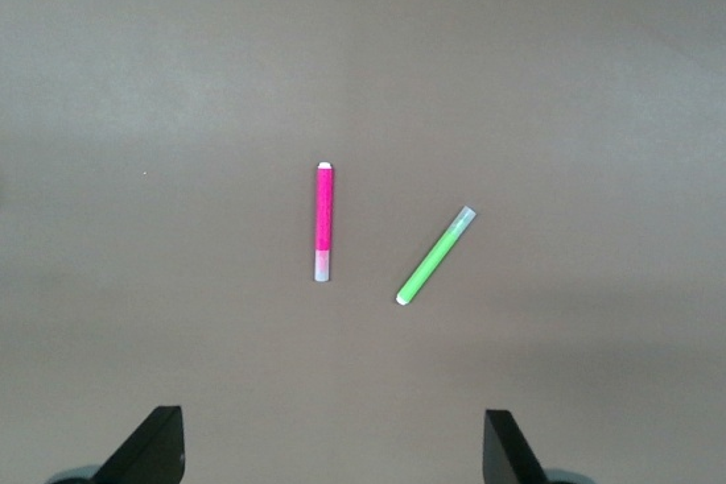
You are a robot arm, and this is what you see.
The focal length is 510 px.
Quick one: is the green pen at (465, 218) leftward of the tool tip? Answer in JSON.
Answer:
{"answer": false}
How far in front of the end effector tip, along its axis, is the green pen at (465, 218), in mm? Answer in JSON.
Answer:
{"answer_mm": 414}
